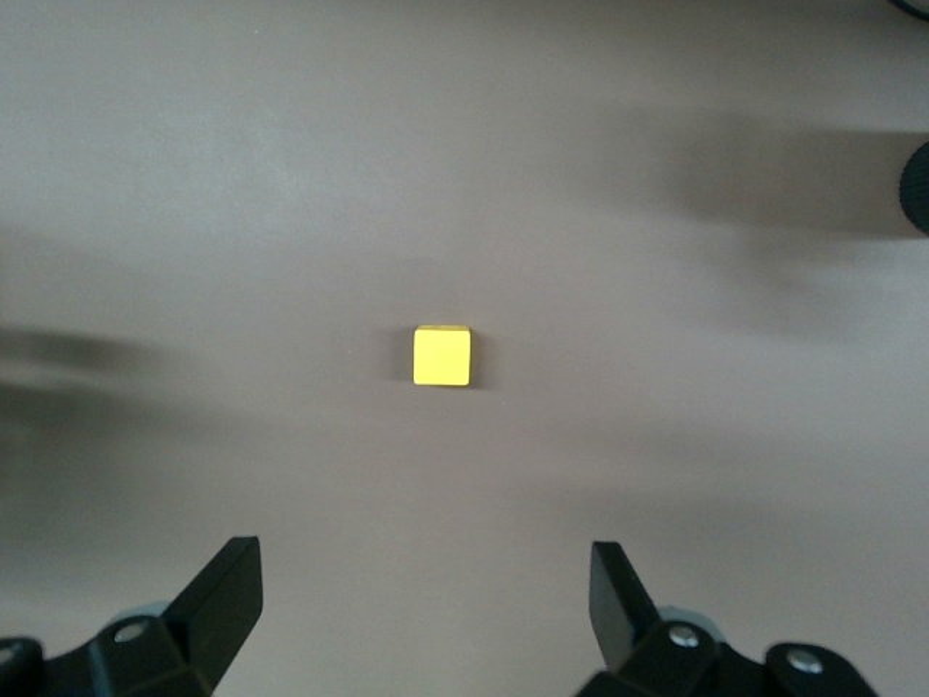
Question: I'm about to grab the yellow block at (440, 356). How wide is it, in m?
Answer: ~0.052 m

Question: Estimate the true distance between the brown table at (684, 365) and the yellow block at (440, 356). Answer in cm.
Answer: ~23.6 cm

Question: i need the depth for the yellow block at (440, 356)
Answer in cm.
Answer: ~49.6 cm

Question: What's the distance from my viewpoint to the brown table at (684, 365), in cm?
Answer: ~53.9 cm

